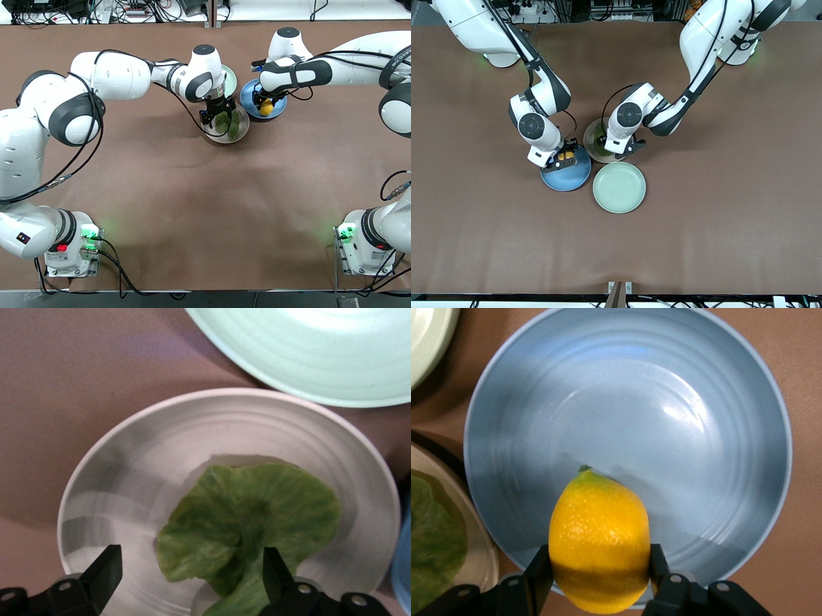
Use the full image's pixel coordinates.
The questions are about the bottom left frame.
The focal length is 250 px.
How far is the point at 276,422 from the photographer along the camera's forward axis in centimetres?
13.6

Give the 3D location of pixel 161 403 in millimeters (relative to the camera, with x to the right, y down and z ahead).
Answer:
(-19, -25, 111)

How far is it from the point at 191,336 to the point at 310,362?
6.0cm

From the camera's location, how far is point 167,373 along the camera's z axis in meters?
0.132

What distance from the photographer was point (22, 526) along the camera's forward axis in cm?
16.9

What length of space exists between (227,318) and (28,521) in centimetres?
17.2

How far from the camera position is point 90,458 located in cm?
12.2

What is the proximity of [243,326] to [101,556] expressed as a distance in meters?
0.135

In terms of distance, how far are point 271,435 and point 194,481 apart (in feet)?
0.173

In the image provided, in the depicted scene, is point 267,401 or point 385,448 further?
point 385,448

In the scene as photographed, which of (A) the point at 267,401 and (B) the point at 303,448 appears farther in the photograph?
(B) the point at 303,448

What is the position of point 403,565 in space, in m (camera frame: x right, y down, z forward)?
(0.133, 0.069, 0.166)

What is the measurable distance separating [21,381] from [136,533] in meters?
0.108

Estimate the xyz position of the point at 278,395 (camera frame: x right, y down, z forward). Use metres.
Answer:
(0.032, -0.029, 0.110)

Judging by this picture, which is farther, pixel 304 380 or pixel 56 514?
pixel 56 514

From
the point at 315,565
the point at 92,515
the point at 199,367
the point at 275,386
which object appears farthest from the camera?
the point at 315,565

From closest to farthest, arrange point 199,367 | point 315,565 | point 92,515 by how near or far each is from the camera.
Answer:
point 199,367
point 92,515
point 315,565

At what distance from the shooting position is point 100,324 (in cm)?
12.3

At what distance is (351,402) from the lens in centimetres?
11.2

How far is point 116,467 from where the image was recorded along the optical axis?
14.2cm

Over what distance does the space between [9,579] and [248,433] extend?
20.2cm

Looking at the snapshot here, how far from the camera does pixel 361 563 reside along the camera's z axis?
164 mm

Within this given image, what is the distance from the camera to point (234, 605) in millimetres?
166
